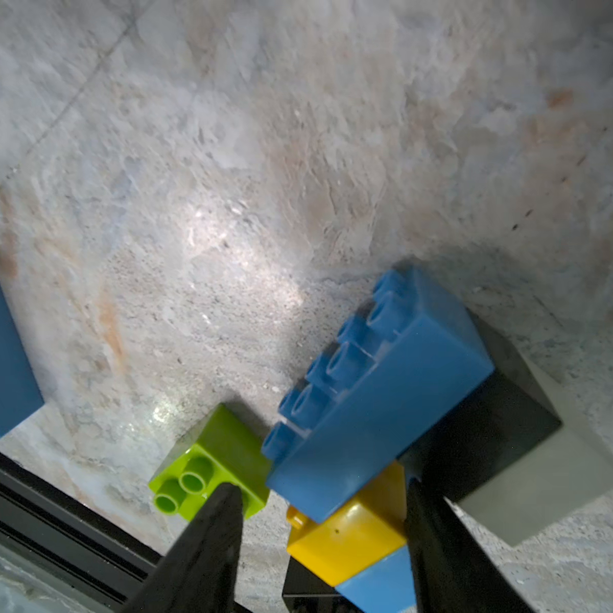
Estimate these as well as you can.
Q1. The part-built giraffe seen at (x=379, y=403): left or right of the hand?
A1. right

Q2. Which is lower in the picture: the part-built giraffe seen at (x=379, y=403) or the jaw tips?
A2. the jaw tips

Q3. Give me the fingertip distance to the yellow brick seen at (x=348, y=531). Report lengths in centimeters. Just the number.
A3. 1.8

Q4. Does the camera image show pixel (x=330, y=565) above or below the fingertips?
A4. below

